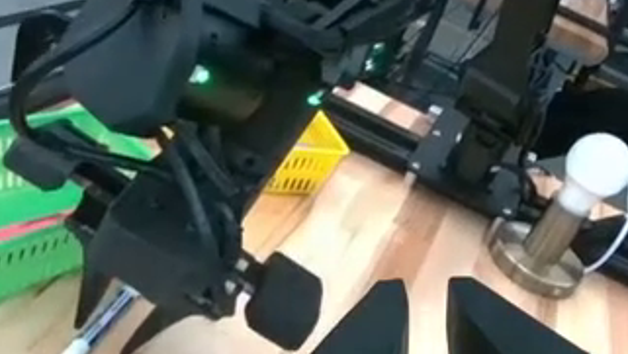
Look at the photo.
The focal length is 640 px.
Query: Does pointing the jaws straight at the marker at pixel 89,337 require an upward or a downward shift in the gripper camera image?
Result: Down, as the camera sees it.
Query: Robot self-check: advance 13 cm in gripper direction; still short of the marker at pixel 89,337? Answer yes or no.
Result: yes
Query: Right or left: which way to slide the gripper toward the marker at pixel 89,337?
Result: That's left.
